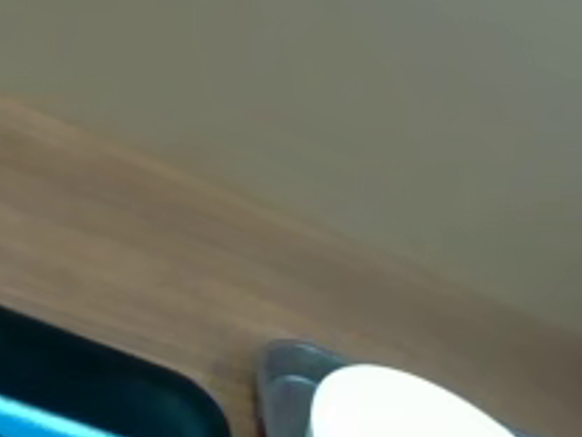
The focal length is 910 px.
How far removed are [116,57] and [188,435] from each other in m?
0.322

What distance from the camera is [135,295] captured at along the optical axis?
476 millimetres

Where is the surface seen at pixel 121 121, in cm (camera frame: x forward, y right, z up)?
(62.6, -11.9, 6.7)

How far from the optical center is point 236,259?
0.579 meters

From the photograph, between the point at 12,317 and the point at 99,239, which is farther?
the point at 99,239

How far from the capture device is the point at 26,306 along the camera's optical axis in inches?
16.29

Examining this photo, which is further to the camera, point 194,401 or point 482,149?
point 482,149

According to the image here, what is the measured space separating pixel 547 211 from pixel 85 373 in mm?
495

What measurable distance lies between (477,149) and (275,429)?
0.341m

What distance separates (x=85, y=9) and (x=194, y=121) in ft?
0.363

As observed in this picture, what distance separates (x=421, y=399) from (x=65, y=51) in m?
0.314

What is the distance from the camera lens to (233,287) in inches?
21.49

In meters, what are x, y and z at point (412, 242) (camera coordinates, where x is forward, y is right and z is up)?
(0.740, 0.094, -0.020)

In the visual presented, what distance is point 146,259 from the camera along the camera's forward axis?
51.6 centimetres

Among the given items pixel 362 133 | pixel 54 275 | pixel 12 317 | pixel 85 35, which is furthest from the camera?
pixel 362 133

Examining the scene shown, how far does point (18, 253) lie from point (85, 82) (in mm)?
192

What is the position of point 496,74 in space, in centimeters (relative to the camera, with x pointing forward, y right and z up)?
(67.5, 14.4, 10.2)

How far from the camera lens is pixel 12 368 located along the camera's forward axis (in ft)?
1.121

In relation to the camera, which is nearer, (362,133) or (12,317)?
(12,317)

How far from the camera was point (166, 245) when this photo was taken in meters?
0.542

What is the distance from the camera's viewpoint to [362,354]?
22.34 inches

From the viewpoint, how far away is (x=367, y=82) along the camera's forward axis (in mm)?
655

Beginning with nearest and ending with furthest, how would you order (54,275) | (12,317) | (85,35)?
1. (12,317)
2. (54,275)
3. (85,35)
